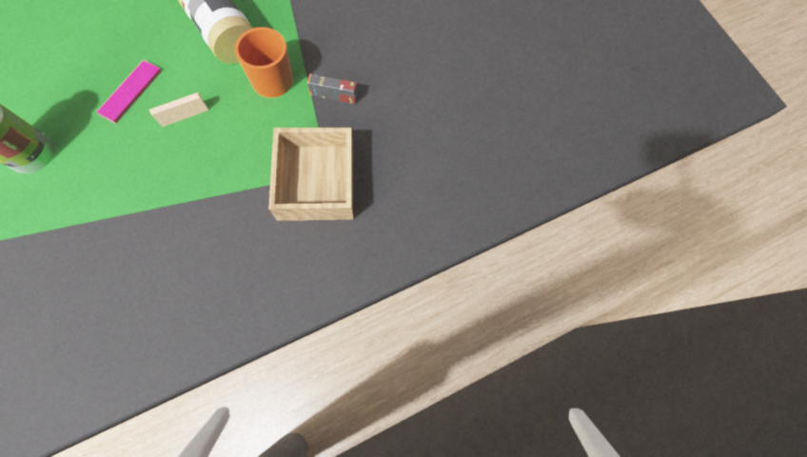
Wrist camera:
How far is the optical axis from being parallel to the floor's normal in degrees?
About 18 deg
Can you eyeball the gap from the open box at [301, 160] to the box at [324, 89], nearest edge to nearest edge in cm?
About 5 centimeters
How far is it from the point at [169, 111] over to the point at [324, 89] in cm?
About 17 centimeters
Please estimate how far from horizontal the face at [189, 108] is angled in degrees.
About 90 deg
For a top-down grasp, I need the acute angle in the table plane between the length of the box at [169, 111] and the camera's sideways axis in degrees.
About 26 deg
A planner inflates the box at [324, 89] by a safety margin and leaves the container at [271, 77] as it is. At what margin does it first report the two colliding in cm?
About 2 centimeters
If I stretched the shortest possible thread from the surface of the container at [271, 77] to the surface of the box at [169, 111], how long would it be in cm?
About 5 centimeters
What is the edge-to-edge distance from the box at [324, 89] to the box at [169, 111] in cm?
About 12 centimeters
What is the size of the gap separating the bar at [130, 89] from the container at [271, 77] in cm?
About 10 centimeters
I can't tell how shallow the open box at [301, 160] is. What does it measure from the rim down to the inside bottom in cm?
About 3 centimeters
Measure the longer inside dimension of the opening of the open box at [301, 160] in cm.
About 8 centimeters
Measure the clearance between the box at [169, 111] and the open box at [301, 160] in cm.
About 9 centimeters
